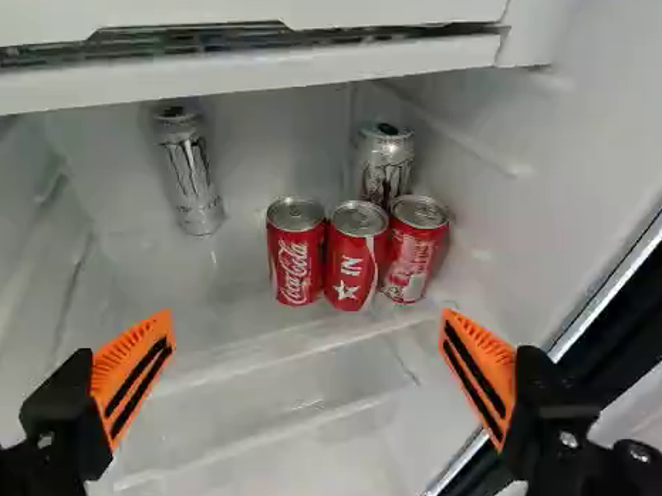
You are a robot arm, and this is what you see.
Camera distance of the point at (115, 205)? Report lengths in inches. 17.0 inches.
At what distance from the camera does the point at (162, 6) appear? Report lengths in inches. 5.1 inches.
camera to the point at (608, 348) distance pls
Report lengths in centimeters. 24.9 centimeters.
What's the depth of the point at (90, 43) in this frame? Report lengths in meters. 0.135 meters.
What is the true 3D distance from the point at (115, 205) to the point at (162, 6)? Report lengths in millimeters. 377 millimeters.
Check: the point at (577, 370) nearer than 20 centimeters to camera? Nope.
